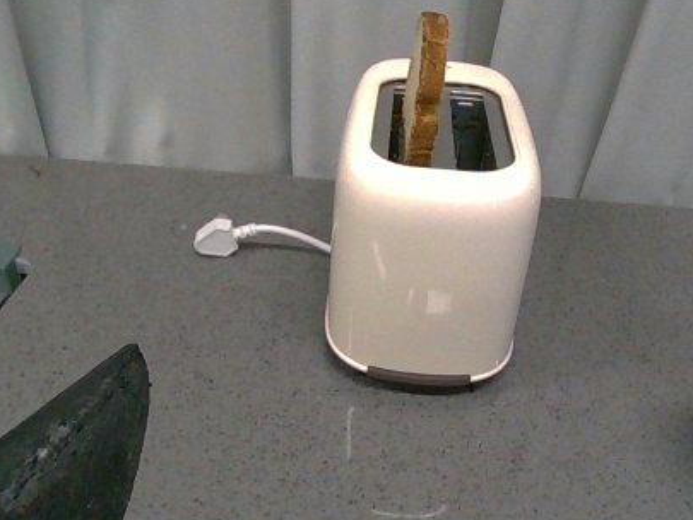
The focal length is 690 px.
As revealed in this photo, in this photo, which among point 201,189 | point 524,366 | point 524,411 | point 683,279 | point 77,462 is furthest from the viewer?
point 201,189

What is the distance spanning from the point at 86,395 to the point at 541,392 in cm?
44.0

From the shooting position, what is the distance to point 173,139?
2.401ft

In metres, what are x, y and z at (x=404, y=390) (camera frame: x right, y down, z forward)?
(0.041, 0.092, 0.480)

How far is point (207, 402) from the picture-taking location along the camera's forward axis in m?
0.465

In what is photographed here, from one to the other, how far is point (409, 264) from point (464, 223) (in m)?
0.043

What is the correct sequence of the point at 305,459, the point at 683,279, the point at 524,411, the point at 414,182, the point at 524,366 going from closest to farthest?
the point at 414,182 < the point at 305,459 < the point at 524,411 < the point at 524,366 < the point at 683,279

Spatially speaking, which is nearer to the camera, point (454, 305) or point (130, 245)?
point (454, 305)

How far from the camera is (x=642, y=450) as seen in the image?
44.3 cm

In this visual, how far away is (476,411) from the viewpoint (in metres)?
0.468

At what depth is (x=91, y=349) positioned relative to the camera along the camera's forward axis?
507 mm

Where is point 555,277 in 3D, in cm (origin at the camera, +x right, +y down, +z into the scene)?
(18.5, 1.6, 59.9)

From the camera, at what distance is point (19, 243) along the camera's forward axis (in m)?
0.620

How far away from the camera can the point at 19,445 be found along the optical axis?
0.077m

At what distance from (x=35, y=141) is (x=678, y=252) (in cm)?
67.1

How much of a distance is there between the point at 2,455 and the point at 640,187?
2.353 ft

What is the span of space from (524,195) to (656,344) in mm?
216

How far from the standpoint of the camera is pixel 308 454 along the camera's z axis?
433mm

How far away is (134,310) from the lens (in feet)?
1.787

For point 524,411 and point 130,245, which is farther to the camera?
point 130,245

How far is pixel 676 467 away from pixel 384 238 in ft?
0.787

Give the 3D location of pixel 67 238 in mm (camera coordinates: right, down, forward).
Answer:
(-253, -20, 626)

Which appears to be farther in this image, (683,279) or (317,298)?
(683,279)
